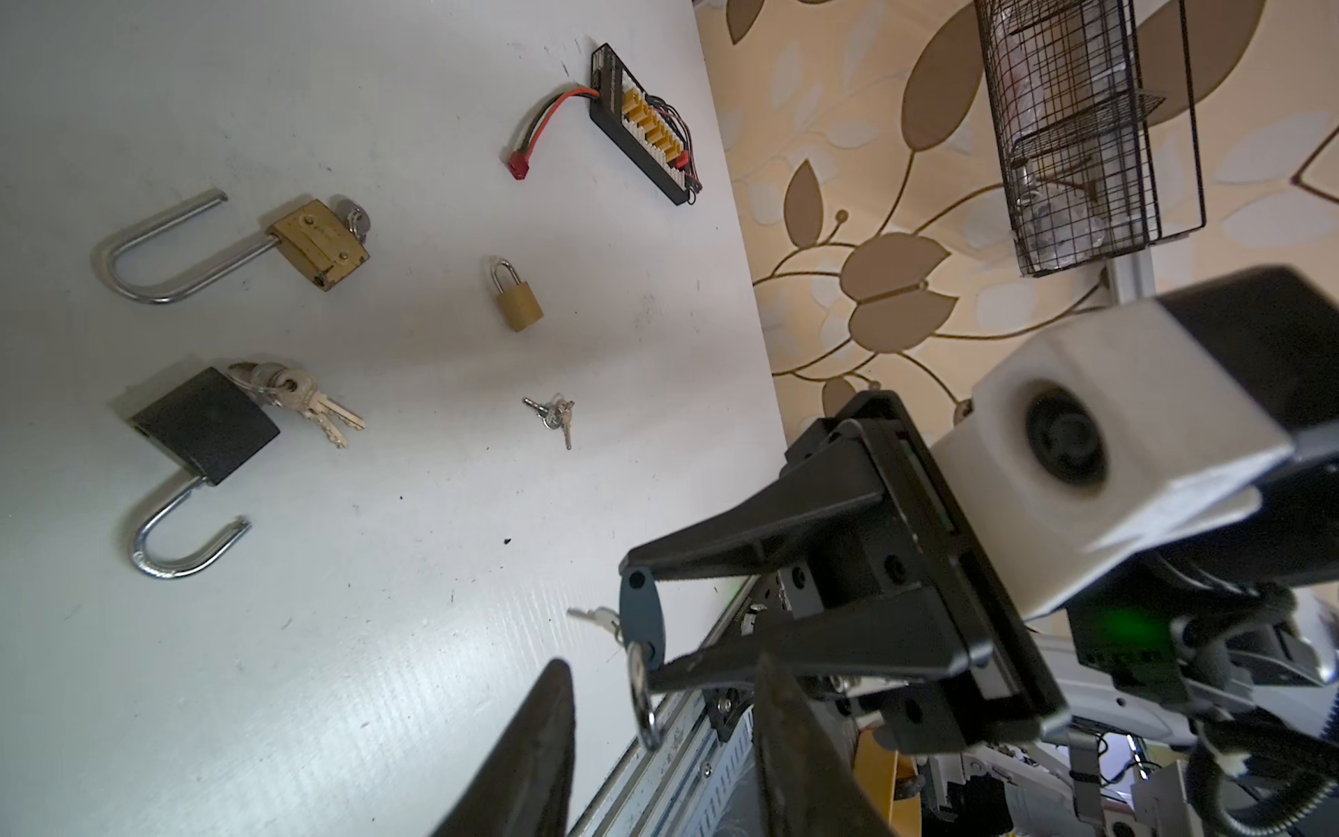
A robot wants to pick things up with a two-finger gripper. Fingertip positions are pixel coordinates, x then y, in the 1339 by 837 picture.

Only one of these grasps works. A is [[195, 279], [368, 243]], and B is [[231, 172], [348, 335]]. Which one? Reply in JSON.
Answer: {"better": "B", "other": "slips"}

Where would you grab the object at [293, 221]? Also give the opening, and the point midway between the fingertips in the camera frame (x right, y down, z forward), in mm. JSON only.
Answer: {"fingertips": [[247, 190], [364, 308]], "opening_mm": 58, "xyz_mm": [-163, -70, 212]}

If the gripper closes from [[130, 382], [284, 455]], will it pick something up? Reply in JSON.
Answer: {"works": true}

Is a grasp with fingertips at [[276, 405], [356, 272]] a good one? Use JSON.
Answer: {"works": false, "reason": "slips"}

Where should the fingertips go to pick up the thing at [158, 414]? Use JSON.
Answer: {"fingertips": [[181, 511], [287, 342]]}

